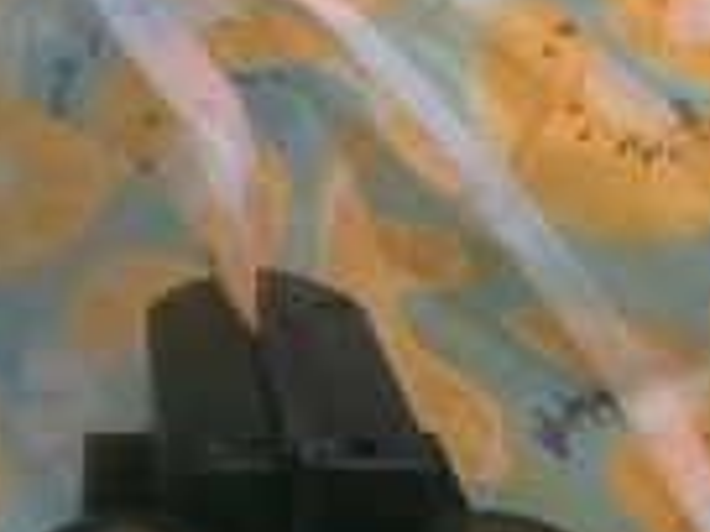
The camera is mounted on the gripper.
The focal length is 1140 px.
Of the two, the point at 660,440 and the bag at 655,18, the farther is the bag at 655,18.
